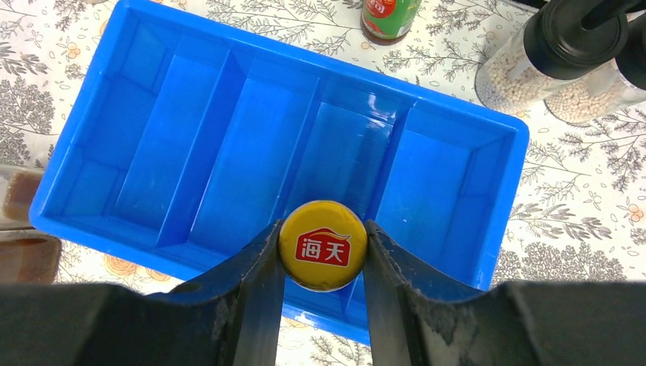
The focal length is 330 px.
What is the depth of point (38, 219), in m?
0.247
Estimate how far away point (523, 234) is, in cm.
33.0
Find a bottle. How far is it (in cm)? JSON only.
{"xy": [570, 38], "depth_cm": 23.5}
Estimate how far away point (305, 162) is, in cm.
33.4
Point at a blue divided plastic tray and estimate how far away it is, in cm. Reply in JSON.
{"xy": [229, 127], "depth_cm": 33.6}
